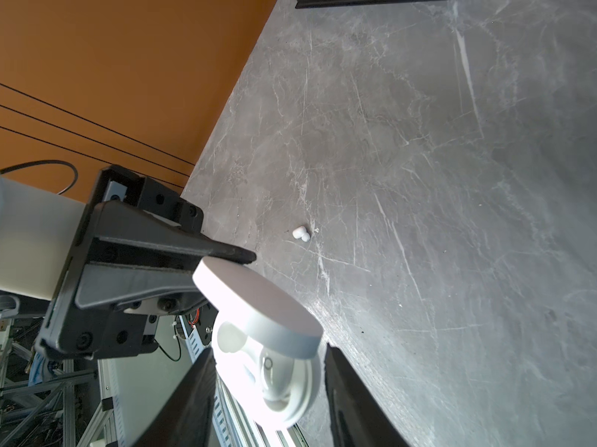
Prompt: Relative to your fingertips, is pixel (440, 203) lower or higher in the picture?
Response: Higher

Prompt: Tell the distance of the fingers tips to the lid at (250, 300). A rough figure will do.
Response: Roughly 3 cm

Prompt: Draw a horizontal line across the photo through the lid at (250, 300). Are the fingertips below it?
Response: Yes

